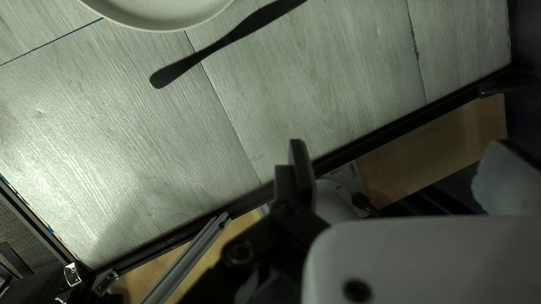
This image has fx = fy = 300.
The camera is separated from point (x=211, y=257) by 53.2 centimetres.
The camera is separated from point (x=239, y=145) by 46.7 centimetres.
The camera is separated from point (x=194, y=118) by 43.7 centimetres.
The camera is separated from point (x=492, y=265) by 7.1 centimetres.
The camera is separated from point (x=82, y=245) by 46.8 centimetres.
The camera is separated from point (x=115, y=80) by 39.7 centimetres.
